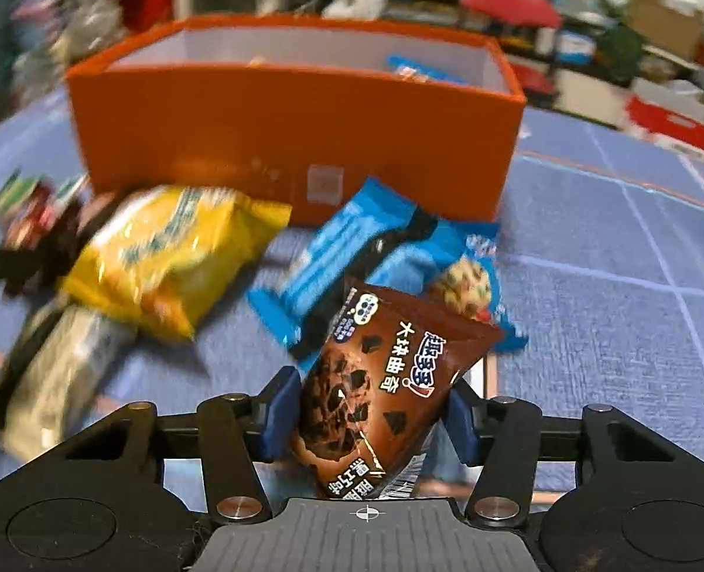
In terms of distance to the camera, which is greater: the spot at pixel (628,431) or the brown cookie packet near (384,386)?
brown cookie packet near (384,386)
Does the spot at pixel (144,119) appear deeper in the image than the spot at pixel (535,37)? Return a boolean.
False
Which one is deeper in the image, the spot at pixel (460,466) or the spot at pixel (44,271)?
spot at pixel (44,271)
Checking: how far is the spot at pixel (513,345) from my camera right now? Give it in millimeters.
208
